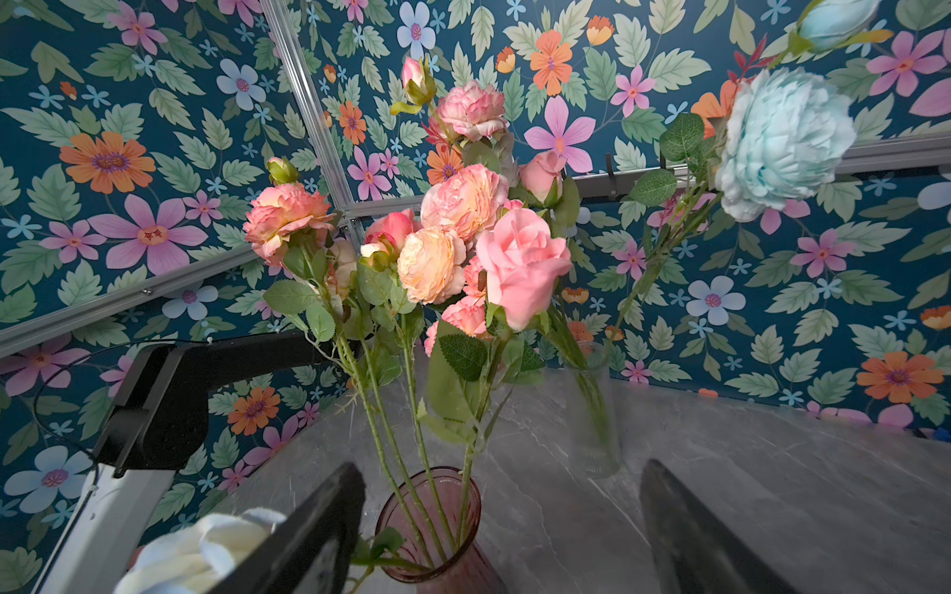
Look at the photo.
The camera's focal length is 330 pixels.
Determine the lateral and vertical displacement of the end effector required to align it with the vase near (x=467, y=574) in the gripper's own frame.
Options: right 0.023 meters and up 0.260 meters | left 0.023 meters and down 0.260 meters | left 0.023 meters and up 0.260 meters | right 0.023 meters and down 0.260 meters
left 0.023 meters and down 0.260 meters
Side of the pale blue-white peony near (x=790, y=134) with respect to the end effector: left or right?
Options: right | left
right
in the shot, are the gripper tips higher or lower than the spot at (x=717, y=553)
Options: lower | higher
higher
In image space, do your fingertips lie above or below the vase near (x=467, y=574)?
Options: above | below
above
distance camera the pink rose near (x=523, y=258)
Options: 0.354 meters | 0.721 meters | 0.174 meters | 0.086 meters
0.174 meters
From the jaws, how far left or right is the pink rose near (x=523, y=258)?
right 0.016 meters
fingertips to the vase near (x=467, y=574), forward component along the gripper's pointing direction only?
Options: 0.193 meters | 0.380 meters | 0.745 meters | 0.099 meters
0.099 meters
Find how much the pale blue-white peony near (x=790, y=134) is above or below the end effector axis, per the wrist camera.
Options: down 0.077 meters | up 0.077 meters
up 0.077 meters
